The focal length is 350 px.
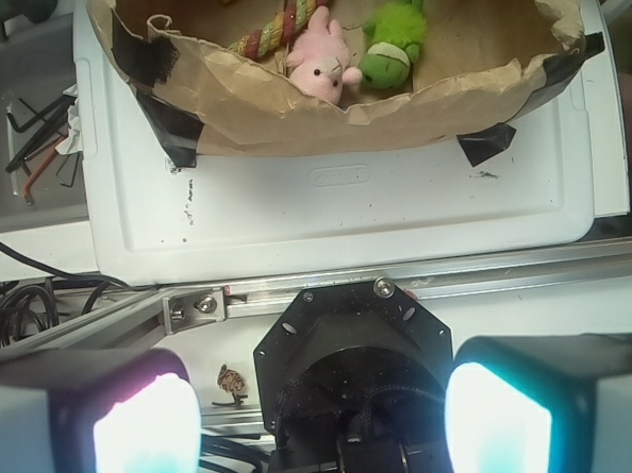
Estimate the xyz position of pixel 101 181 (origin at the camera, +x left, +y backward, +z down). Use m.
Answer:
(0.174, -0.276, -0.045)

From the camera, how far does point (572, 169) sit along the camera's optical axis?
0.28 m

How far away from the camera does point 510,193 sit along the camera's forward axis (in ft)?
0.93

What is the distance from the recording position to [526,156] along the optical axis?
28.5cm

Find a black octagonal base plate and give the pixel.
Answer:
(351, 355)

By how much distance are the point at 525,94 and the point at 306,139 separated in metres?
0.11

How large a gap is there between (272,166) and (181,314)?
5.46 inches

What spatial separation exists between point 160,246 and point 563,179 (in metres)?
0.34

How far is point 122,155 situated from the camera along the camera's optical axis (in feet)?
0.92

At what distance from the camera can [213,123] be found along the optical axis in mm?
186

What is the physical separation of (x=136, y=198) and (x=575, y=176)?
36.3cm

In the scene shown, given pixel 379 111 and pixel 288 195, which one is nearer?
pixel 379 111

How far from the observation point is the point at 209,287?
0.916 feet

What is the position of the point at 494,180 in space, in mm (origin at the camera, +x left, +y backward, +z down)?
(-145, -284, -46)

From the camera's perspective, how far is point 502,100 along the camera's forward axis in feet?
0.55

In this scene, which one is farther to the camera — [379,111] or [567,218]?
[567,218]

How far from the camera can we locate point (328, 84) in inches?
9.71

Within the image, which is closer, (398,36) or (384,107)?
(384,107)
